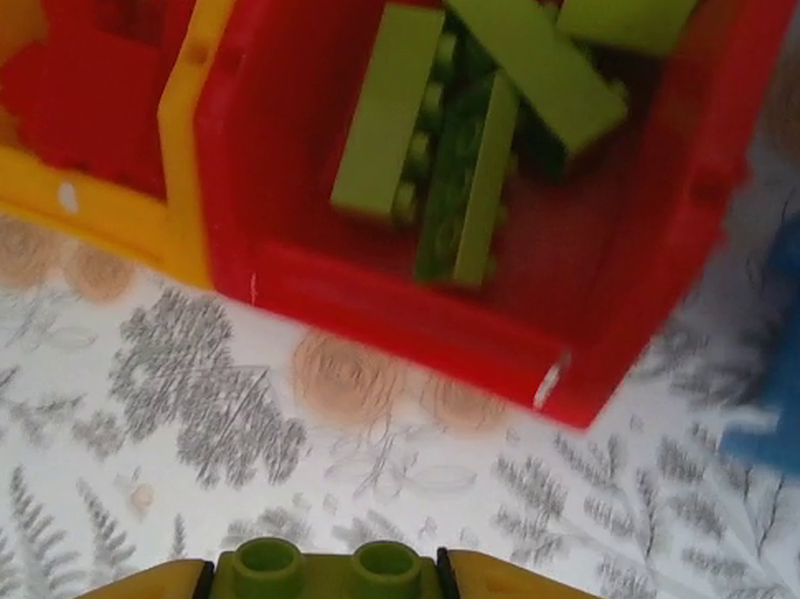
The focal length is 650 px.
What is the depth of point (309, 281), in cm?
18.7
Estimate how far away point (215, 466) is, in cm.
23.5
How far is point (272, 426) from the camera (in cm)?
23.1
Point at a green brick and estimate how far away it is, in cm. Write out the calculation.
Pixel: (579, 106)
Opposite edges: (510, 76), (559, 35)
Size in pixels = sqrt((559 - 510)^2 + (76 - 35)^2) = 64 px
True size ≈ 1.7 cm
Distance from the camera = focal length * true size / size in pixels = 650 * 1.7 / 64 = 17.3 cm
